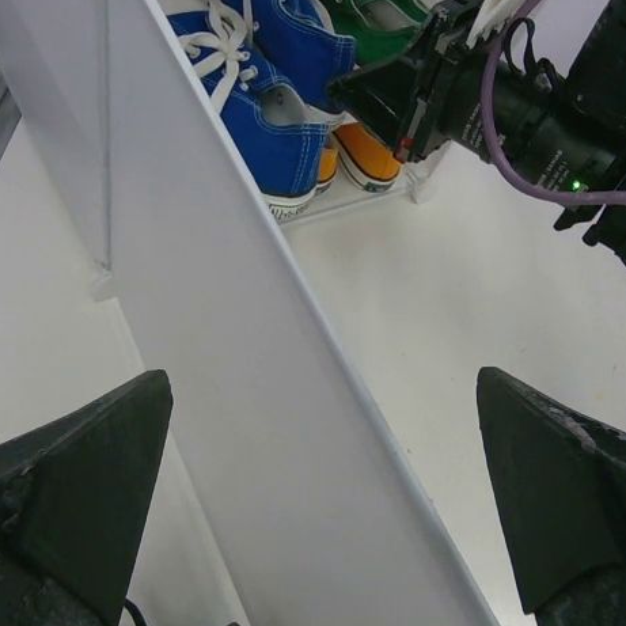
approach-axis distance from fingertips to the outer sneaker located at (288,21): 344 mm.
sideways offset of the outer sneaker located at (288,21) from fingertips: Left 26 mm.
